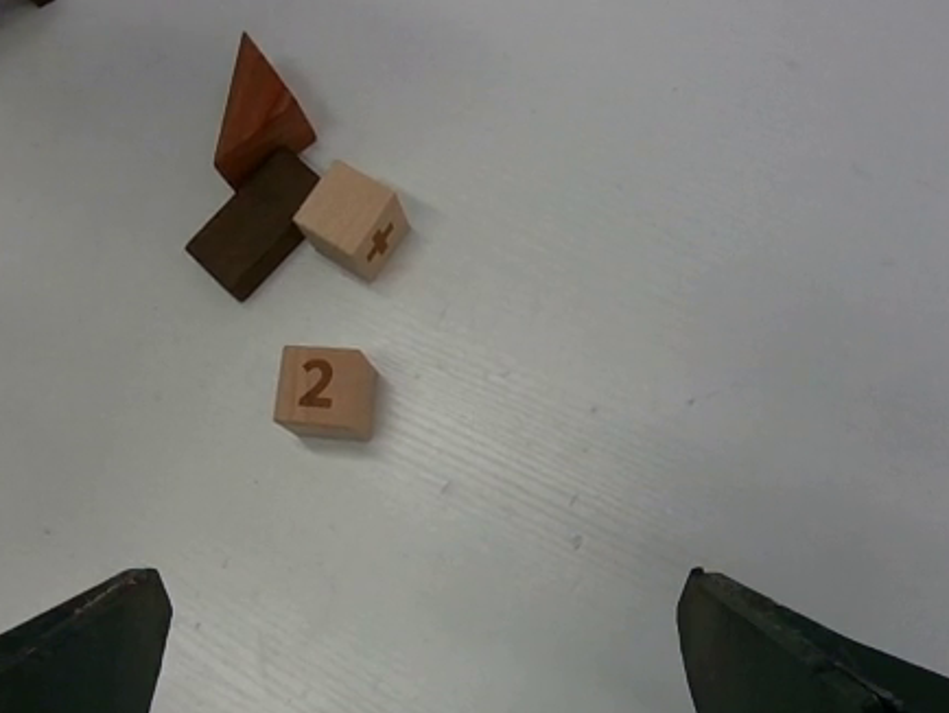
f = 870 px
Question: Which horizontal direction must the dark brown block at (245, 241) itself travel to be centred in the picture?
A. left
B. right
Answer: B.

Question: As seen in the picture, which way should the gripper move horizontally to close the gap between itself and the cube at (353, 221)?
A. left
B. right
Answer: A.

